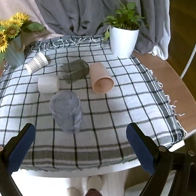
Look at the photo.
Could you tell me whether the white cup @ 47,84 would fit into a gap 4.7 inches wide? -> yes
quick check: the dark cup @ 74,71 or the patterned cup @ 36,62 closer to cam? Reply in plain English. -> The closer one is the dark cup.
